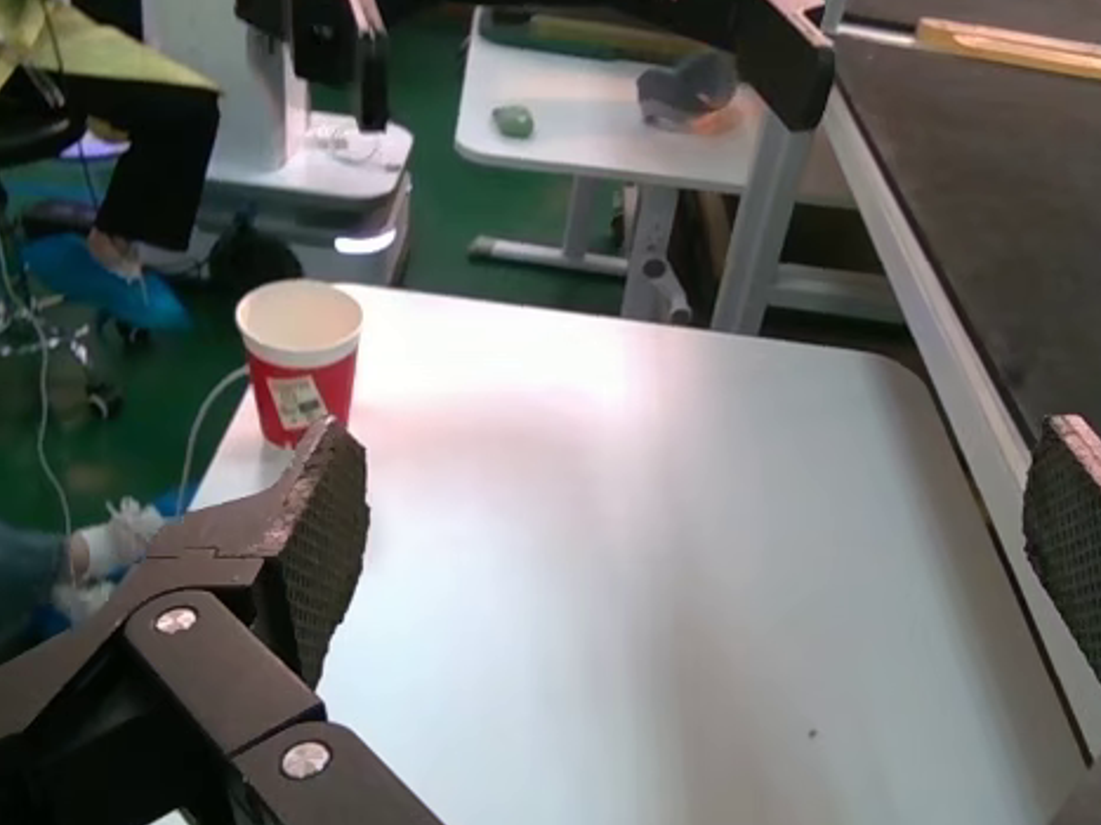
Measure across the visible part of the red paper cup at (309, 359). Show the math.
Physical size ≈ 7.7 cm
Edges: (249, 373), (357, 348)
Size in the image = √((357 − 249)² + (373 − 348)²) = 111 px
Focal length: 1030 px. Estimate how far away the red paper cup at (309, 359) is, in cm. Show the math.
Depth = focal length × physical size ÷ size in the image = 1030 × 7.7 ÷ 111 = 71.5 cm
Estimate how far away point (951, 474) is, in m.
0.849
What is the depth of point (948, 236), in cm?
69.0
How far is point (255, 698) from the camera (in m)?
0.089
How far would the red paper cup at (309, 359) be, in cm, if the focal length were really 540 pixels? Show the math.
Depth = focal length × physical size ÷ size in the image = 540 × 7.7 ÷ 111 = 37.5 cm
